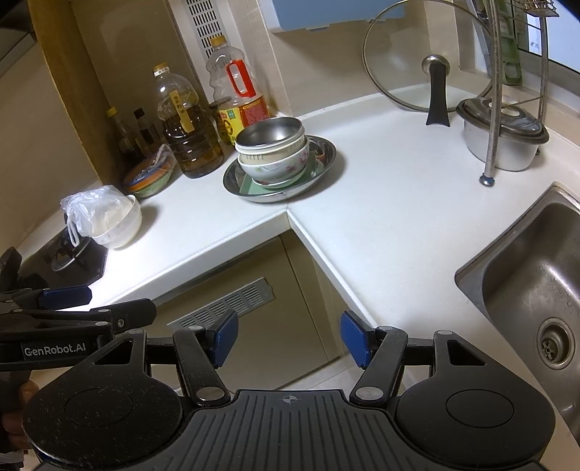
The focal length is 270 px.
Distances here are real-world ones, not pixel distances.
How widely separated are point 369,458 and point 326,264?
28.7 cm

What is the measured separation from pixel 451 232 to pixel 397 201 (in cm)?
10.1

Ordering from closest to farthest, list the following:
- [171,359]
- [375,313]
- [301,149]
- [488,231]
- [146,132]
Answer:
1. [171,359]
2. [375,313]
3. [488,231]
4. [301,149]
5. [146,132]

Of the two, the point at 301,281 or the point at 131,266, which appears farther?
the point at 301,281

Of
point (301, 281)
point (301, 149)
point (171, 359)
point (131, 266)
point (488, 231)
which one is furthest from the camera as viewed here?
point (301, 281)

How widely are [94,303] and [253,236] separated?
1.113 feet

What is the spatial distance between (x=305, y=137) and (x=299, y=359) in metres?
0.676

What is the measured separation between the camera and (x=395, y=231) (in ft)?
1.157

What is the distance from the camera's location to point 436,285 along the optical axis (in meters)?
0.280

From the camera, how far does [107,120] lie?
1.973ft

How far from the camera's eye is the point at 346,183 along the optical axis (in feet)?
1.471

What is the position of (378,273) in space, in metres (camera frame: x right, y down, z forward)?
(0.115, 0.034, 0.317)

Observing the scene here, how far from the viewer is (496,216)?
1.042 ft

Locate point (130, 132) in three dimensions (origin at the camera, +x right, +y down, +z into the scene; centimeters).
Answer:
(-45.7, -33.7, 65.4)

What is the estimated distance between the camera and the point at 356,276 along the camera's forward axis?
0.319 metres

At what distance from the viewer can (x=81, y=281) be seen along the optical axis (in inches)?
18.48

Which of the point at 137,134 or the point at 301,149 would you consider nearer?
the point at 301,149

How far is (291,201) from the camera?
446 millimetres

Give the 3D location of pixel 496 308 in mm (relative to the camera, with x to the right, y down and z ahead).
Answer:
(272, 80, 263)

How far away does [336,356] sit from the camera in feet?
3.126

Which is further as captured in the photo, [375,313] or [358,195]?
[358,195]

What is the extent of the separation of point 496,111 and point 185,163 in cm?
62.7

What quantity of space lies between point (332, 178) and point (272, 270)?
0.202 meters
